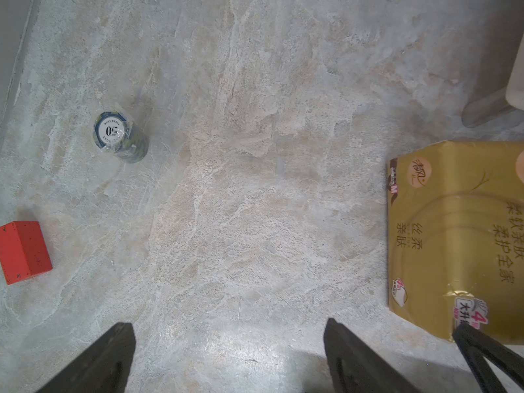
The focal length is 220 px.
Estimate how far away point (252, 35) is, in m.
0.260
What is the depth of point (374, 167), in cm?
24.9
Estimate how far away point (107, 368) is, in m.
0.074
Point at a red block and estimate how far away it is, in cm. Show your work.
Pixel: (19, 240)
Endpoints: (13, 221), (30, 277)
Span in the image = sqrt((30 - 13)**2 + (277 - 221)**2) = 59 px
Physical span ~ 5.8 cm
Distance = focal length * physical span / span in the image = 220 * 5.8 / 59 = 21.6 cm
